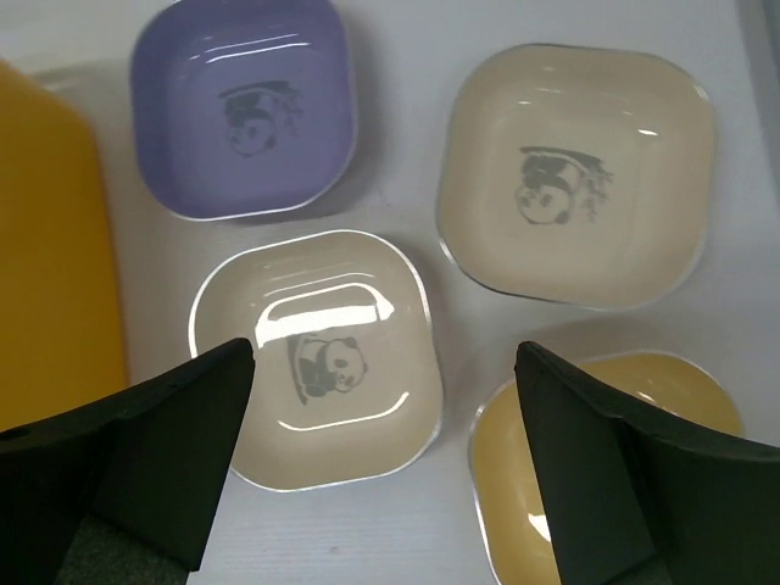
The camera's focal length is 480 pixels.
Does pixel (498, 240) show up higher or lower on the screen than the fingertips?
higher
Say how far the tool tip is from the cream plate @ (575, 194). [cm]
19.8 cm
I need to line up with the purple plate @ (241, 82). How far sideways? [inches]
left: 4.1 in
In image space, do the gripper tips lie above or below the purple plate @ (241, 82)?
below
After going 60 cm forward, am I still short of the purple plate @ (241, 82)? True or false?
false
